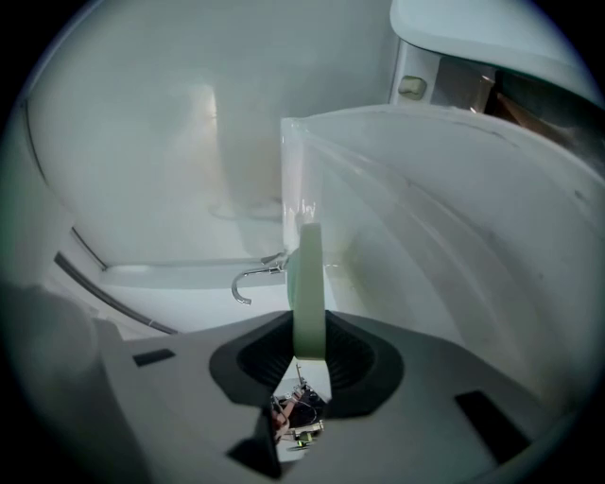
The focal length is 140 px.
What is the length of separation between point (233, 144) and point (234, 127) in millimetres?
56

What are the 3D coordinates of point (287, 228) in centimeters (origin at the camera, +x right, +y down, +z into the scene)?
(-6.8, -4.3, 50.4)

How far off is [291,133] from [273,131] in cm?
14.9

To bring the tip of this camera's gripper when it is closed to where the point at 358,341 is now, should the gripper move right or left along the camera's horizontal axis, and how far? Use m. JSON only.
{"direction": "right", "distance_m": 0.035}

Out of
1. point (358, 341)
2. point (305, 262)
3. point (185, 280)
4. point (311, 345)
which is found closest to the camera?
point (358, 341)

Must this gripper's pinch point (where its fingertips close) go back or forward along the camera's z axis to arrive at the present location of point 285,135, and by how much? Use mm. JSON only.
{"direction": "forward", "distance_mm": 203}

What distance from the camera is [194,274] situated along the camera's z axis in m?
0.762

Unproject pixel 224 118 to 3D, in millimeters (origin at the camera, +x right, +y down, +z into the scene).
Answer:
(-258, -381, 329)

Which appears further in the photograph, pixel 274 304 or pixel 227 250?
pixel 274 304

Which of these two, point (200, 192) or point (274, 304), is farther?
point (274, 304)

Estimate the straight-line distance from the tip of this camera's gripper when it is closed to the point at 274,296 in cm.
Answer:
90.3

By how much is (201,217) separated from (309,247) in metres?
0.661

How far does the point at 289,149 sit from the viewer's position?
1.082ft

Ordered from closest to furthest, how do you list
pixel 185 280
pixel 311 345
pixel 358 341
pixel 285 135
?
pixel 358 341 < pixel 311 345 < pixel 285 135 < pixel 185 280

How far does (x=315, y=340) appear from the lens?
89mm

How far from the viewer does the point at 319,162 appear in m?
0.213

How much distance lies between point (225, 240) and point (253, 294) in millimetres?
392

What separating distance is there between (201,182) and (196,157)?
10.0cm

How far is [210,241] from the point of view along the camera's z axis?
26.35 inches

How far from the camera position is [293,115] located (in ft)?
1.206

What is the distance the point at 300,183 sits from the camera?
0.385m

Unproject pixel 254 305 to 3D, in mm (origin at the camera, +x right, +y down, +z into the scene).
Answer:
(-399, 500, 999)

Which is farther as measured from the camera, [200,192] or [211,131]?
[200,192]

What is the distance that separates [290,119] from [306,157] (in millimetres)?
110

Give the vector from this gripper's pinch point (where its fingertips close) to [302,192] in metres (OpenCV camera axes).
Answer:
(-0.004, -0.182, 0.266)

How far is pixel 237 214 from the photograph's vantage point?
23.15 inches

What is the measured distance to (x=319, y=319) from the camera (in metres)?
0.095
